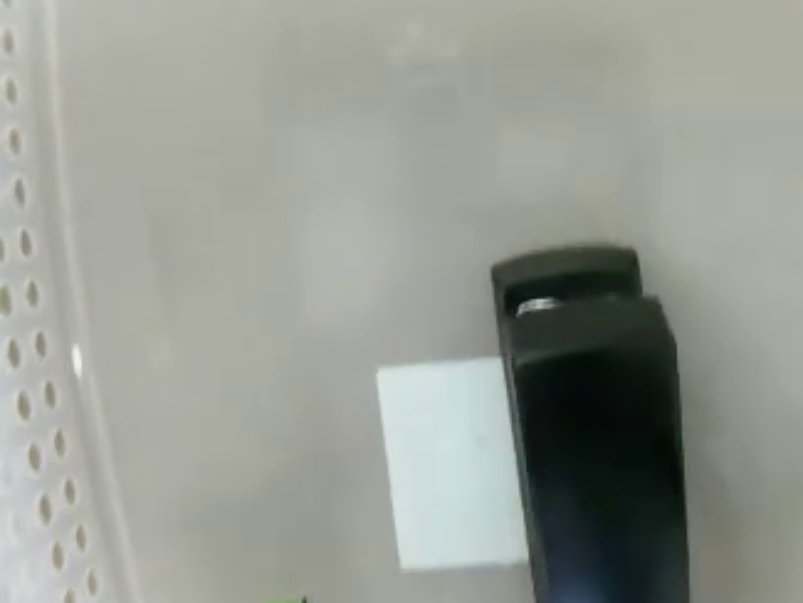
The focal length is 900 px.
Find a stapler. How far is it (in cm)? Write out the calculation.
Position in the image: (594, 517)
Opposite edges: (524, 525), (686, 503)
Size in the image = sqrt((686 - 524)**2 + (525 - 503)**2) = 163 px
Real size ~ 2.9 cm
Distance from the camera = focal length * real size / size in the image = 900 * 2.9 / 163 = 16.0 cm
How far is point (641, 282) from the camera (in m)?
0.191
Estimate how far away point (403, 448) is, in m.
0.207
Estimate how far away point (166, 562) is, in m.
0.212
